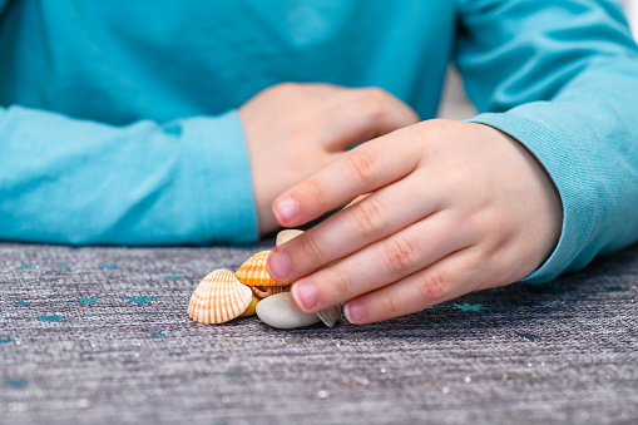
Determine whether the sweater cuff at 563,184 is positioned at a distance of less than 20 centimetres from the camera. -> No.
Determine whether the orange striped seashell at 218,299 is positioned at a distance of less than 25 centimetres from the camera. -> No.
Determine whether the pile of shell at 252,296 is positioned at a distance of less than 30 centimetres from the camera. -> No.
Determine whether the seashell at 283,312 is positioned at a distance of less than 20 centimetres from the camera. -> No.
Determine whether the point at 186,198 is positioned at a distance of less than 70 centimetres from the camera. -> Yes.
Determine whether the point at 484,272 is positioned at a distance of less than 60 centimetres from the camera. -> Yes.
